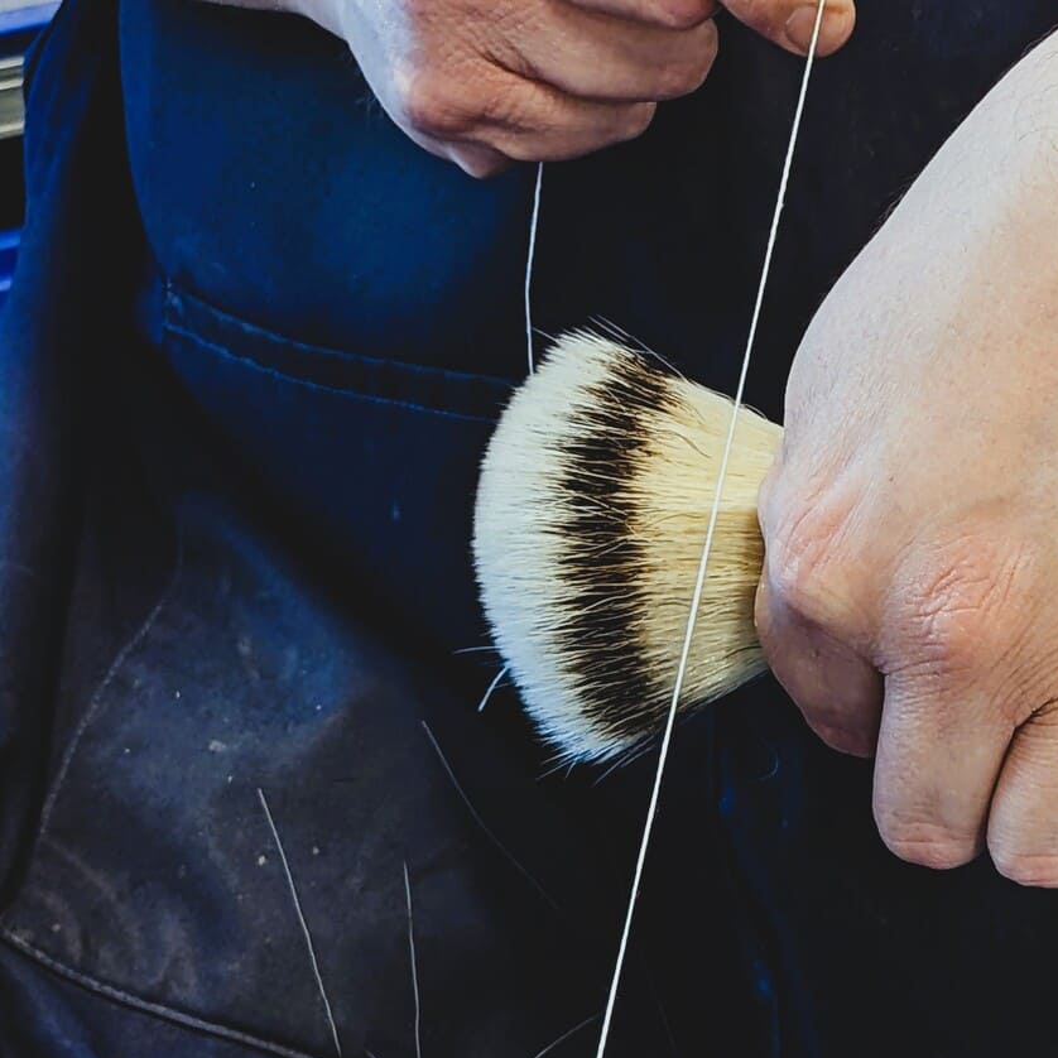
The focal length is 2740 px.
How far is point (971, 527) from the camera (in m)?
0.428
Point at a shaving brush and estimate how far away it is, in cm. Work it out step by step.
Pixel: (619, 544)
Endpoints: (616, 756), (621, 344)
Apparent span = √((621 − 616)² + (756 − 344)²) = 412 px
Actual span ≈ 7.1 cm
Depth = focal length × actual span / apparent span = 2740 × 7.1 / 412 = 47.2 cm
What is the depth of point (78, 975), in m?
0.520
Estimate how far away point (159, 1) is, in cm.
55.2
